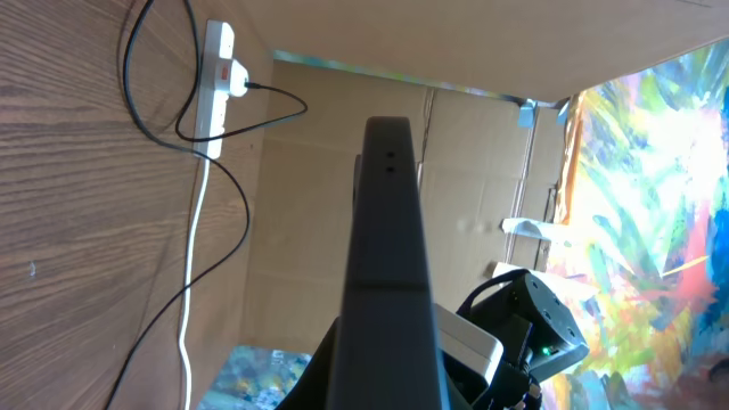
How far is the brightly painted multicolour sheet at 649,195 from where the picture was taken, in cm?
Looks like 108.0 centimetres.
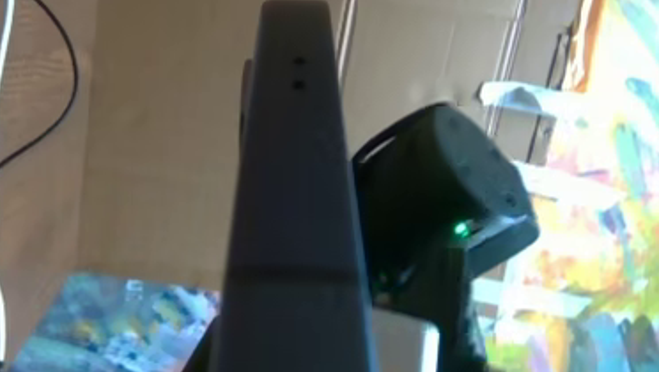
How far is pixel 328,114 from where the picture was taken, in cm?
Looks like 9.3 centimetres.
